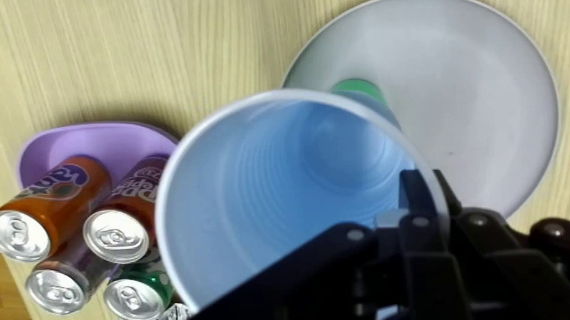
As for pixel (x=133, y=108) and the blue cup at (x=256, y=175), the farther away is pixel (x=133, y=108).
Measured point to point, pixel (x=534, y=183) and the blue cup at (x=256, y=175) are 33.3 centimetres apart.
Of the pair pixel (x=303, y=195) and pixel (x=36, y=195), the one farther out is pixel (x=36, y=195).
Pixel (x=11, y=229) is at a depth of 42.3 centimetres.
